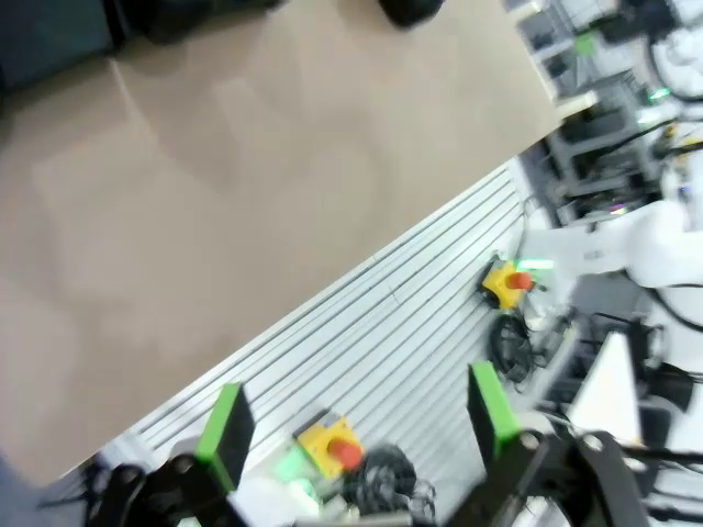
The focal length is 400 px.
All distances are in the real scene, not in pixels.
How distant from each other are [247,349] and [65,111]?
40.0 centimetres

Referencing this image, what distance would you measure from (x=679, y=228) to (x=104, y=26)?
0.920 meters

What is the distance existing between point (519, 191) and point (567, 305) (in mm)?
351

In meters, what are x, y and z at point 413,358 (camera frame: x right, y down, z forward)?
(0.109, 0.165, 0.722)

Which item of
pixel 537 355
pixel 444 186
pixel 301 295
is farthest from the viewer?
pixel 537 355

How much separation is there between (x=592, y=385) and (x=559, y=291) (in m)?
0.292

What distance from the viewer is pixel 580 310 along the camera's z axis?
245.6 cm

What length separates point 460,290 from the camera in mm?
798

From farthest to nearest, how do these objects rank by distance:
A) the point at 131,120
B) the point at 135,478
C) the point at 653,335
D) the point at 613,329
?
the point at 613,329 → the point at 653,335 → the point at 131,120 → the point at 135,478

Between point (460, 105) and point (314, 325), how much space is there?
0.449 m

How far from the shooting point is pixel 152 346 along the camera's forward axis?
0.364 meters

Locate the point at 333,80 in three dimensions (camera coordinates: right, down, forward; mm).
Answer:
(-29, -258, 503)

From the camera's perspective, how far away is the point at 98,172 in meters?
0.341

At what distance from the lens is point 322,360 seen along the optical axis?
0.621 metres

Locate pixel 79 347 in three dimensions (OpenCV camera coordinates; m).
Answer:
(-0.270, 0.077, 0.322)

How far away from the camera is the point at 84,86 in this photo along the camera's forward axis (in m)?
0.328

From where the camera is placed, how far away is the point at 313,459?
541 mm

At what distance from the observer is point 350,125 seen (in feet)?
1.684

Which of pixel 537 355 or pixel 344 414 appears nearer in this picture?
pixel 344 414

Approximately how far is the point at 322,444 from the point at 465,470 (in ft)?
1.376

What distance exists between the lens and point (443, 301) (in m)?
0.769

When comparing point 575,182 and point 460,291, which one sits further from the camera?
point 575,182

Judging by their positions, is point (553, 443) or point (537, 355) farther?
point (537, 355)
